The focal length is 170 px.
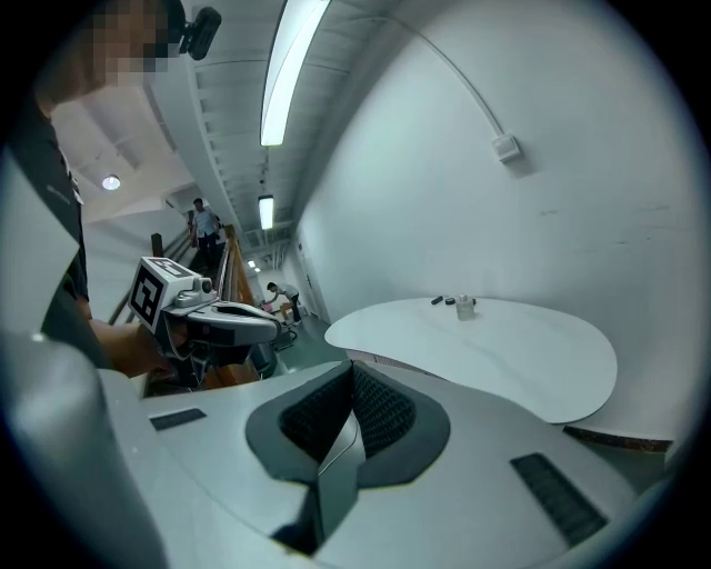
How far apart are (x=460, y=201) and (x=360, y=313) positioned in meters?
0.837

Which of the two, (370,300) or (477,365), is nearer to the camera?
(477,365)

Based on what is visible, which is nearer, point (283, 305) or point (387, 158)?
point (387, 158)

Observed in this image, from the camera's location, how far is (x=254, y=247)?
4115 millimetres

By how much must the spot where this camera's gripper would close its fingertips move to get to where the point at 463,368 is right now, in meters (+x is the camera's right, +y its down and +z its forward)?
(0.282, 0.167, 0.251)

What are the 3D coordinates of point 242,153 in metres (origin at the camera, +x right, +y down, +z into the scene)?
(-1.236, -1.403, 1.359)

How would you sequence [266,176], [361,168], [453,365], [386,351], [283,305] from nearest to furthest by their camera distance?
[453,365], [386,351], [361,168], [266,176], [283,305]

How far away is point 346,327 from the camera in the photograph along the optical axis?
91.7 centimetres

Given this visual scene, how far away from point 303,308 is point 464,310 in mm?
4867

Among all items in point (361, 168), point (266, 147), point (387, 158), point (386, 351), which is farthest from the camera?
point (266, 147)

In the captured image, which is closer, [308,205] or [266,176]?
[266,176]

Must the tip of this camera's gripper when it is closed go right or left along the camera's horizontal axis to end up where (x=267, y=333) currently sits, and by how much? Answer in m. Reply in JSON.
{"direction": "left", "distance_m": 0.092}

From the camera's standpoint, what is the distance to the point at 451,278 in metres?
0.820

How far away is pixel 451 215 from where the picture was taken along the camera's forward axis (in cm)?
71.1

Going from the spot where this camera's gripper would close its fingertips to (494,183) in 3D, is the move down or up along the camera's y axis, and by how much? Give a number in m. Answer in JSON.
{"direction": "up", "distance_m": 0.440}

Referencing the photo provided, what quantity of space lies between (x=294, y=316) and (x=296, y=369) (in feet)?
7.691

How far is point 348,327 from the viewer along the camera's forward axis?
0.904 m

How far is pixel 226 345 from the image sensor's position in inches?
6.08

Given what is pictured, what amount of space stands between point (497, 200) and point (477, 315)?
1.525 feet

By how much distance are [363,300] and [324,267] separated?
1016 millimetres

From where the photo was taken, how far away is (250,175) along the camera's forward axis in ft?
5.771

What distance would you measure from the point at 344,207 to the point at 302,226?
169.6 centimetres

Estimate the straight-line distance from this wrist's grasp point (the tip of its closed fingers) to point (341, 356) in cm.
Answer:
217.9

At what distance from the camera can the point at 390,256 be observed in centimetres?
119.5

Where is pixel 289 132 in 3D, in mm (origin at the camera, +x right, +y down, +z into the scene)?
(-689, -1549, 1330)

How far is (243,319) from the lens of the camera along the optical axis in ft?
0.544

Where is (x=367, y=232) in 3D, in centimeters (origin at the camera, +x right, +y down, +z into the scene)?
(9.3, -40.8, 135.0)
